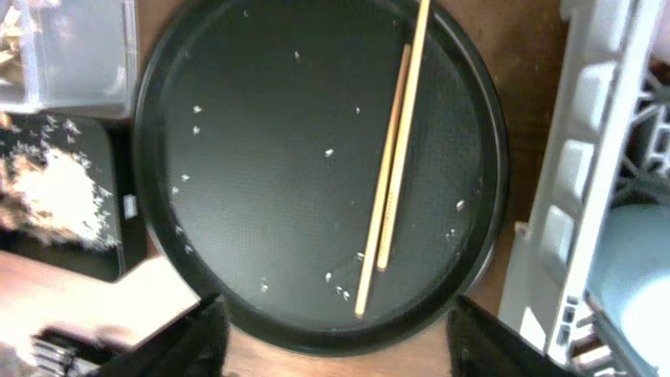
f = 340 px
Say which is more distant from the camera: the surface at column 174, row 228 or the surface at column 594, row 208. surface at column 174, row 228
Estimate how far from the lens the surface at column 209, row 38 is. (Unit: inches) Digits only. 12.6
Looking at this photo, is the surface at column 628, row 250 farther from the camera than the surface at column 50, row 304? no
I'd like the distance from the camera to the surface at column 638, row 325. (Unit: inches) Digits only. 6.5
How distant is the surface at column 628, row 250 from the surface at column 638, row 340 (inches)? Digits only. 1.8
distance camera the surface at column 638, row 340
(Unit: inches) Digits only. 6.6
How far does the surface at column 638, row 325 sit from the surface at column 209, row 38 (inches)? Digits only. 14.6
